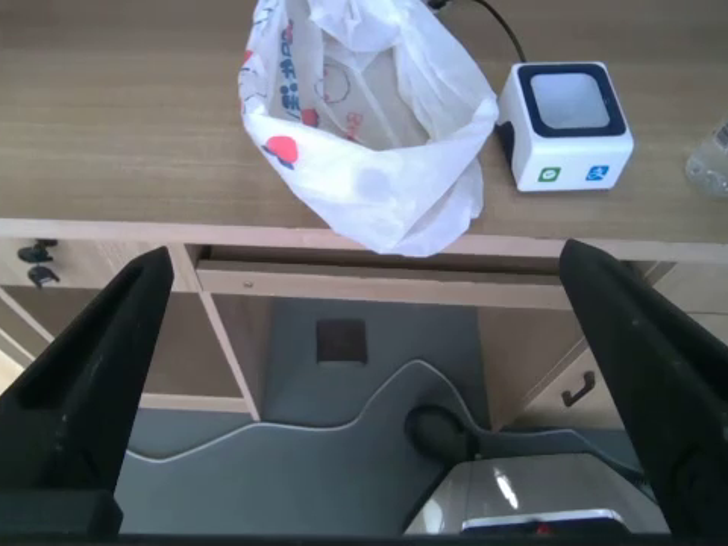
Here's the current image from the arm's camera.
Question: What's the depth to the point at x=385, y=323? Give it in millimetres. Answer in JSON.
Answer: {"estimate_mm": 1190}

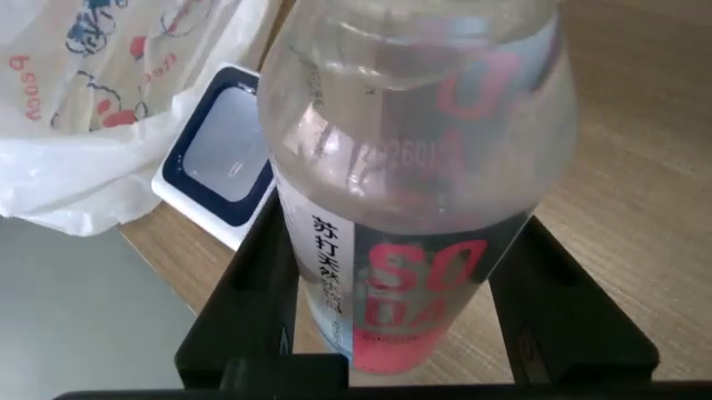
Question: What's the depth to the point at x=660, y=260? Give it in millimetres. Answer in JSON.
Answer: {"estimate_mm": 194}

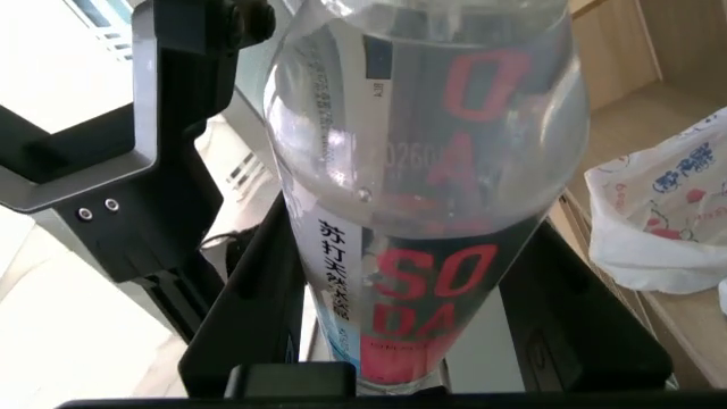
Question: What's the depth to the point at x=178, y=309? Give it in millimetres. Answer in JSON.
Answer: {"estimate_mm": 273}

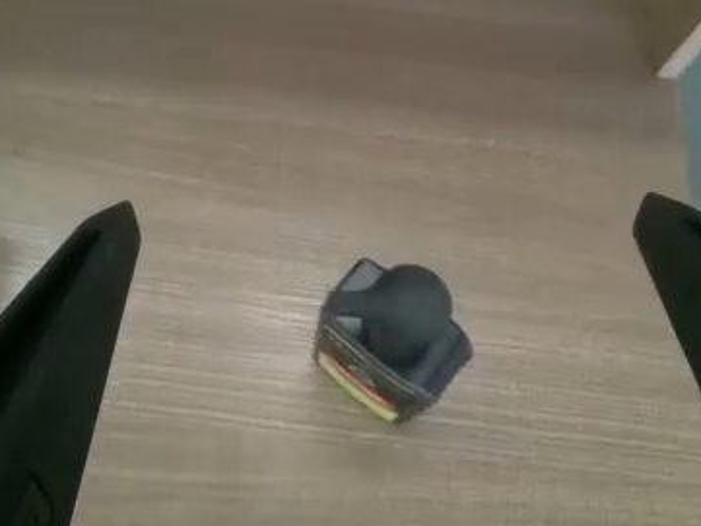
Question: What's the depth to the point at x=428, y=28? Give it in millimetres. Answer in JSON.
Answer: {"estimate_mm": 454}

